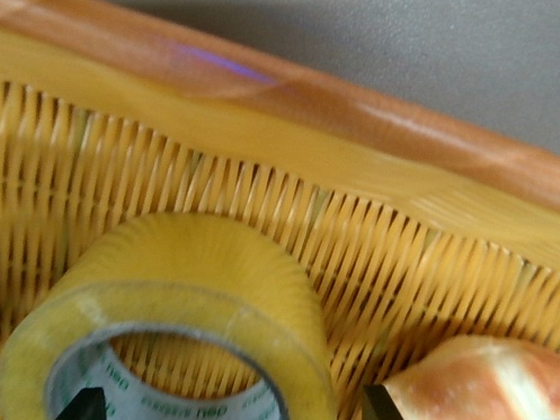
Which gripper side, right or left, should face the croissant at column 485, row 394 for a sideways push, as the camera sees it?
right
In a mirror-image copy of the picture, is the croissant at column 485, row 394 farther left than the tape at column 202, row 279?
yes
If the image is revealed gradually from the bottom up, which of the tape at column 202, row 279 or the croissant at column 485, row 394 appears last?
the tape
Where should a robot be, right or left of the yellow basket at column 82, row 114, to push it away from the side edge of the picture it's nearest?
left
